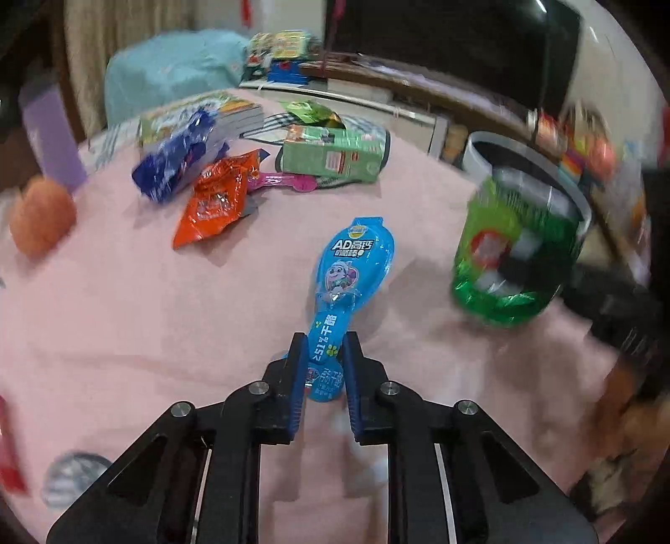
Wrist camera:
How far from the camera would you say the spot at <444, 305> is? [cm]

The camera is 14.3 cm from the spot at <444, 305>.

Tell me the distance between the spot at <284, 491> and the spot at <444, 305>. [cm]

Around 13.2 cm.

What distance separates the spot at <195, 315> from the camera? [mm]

134 mm or so.

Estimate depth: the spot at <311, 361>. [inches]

Depth: 4.4 in.

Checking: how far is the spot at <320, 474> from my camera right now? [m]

0.088 m.

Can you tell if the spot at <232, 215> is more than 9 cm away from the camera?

yep

